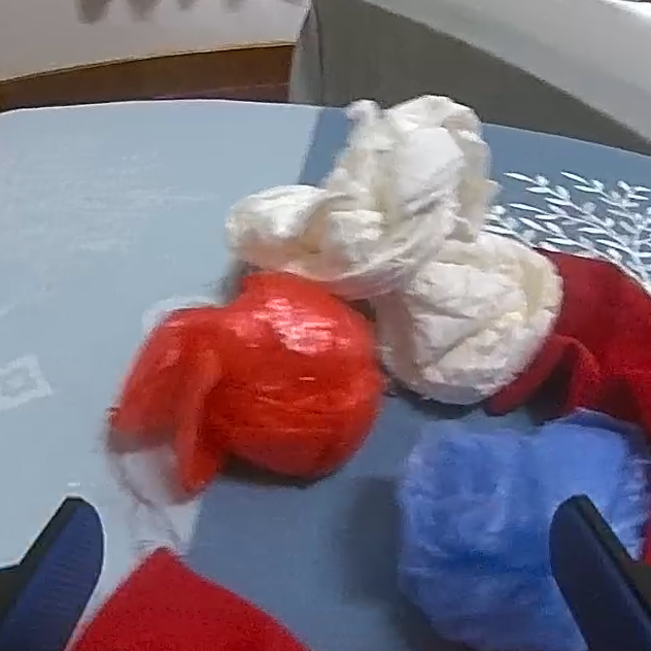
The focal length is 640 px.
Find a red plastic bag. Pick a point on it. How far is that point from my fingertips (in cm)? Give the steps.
Where the fingertips would meet: pixel (327, 507), depth: about 13.1 cm
Red plastic bag: pixel (269, 379), depth: about 15.7 cm
Ahead = object depth - fingertip depth = 15.7 - 13.1 = 2.6 cm
Right of the fingertips: about -1.5 cm
Down from the fingertips: about -2.6 cm
Distance = sqrt(ahead^2 + right^2 + down^2) = sqrt(2.6^2 + (-1.5)^2 + (-2.6)^2) = 4.0 cm
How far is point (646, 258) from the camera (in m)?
0.284
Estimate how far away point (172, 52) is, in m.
1.902
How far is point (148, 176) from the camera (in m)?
0.324
